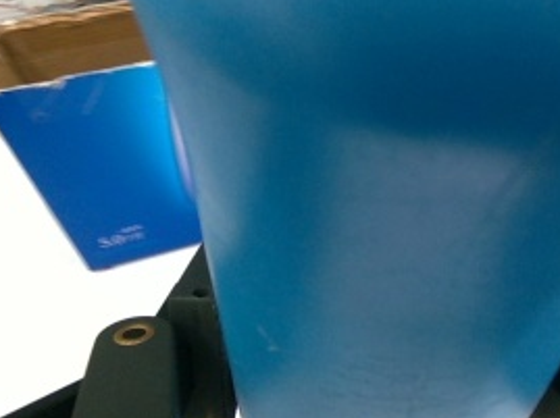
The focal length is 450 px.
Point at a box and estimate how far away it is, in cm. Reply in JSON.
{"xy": [71, 96], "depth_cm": 25.5}
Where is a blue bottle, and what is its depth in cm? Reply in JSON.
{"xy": [450, 129], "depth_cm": 3.7}
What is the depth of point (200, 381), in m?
0.079
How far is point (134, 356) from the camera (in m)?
0.066
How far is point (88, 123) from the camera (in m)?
0.270
